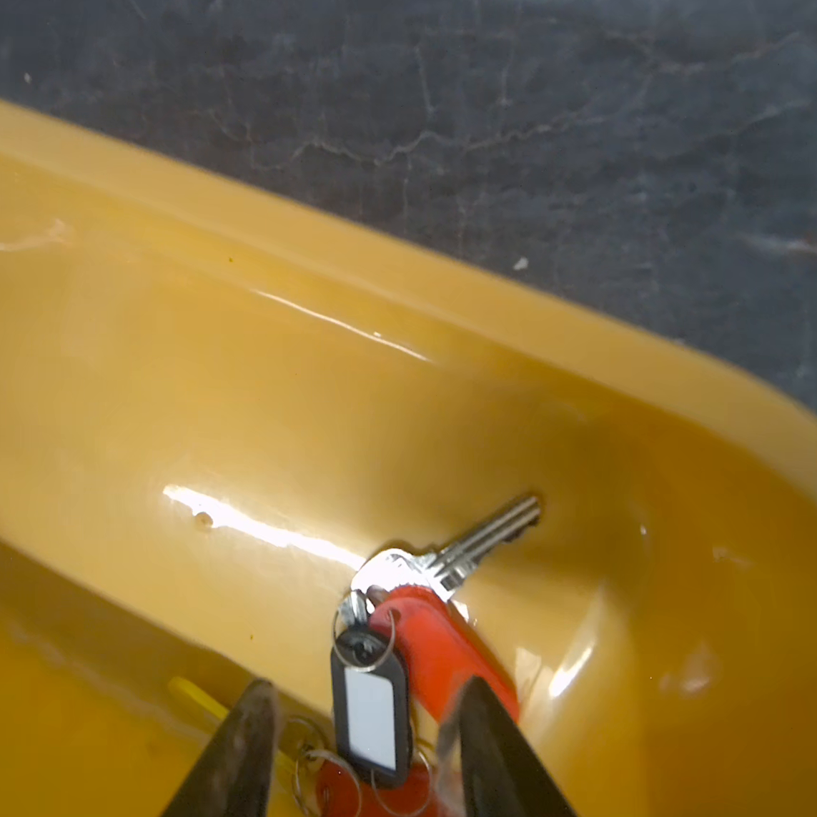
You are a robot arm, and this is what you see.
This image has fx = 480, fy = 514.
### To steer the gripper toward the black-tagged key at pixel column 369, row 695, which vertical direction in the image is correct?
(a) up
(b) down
b

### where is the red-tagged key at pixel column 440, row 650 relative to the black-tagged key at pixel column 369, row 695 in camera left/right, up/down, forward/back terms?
right 0.7 in; up 0.5 in; back 0.2 in

